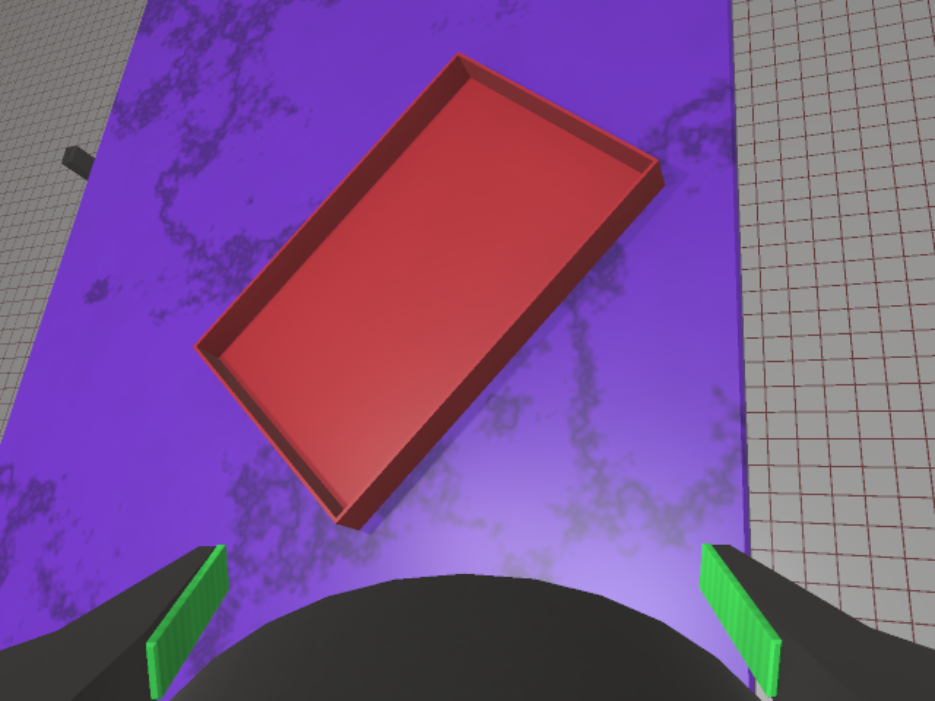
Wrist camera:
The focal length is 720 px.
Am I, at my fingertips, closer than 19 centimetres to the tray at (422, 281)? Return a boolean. False
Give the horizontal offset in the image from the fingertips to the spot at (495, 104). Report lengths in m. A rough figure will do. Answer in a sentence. With respect to the gripper tips, the lateral displacement of the spot at (495, 104) is 0.02 metres right.
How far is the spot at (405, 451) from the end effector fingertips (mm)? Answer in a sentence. The distance separating the spot at (405, 451) from the fingertips is 270 millimetres.
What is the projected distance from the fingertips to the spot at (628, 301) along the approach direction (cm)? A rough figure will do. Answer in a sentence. The approach-axis offset between the TCP and the spot at (628, 301) is 28 centimetres.
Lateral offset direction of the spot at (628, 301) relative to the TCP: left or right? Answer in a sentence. Measured against the claw, the spot at (628, 301) lies right.
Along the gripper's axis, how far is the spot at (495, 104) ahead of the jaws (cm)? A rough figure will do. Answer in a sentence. Counting only the direction the gripper points, the spot at (495, 104) is ahead of the jaw tips by 39 centimetres.
